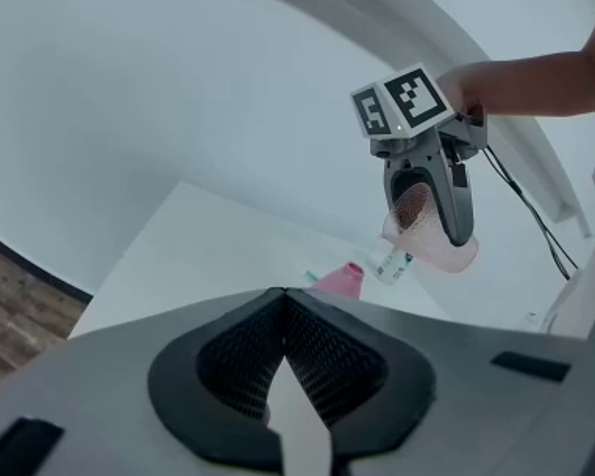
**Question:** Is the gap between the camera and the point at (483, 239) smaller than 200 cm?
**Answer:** Yes.

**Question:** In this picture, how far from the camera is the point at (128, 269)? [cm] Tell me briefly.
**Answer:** The point at (128, 269) is at a depth of 28.7 cm.

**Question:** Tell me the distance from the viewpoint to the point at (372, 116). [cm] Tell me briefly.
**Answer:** The distance between the lens and the point at (372, 116) is 22.9 cm.

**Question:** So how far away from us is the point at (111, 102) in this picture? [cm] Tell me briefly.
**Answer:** The point at (111, 102) lies at roughly 47.9 cm from the camera.

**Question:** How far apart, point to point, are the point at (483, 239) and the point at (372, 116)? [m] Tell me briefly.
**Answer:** Measured in 3D, the distance from the point at (483, 239) to the point at (372, 116) is 1.182 m.

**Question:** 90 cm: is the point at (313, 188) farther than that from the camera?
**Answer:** No.

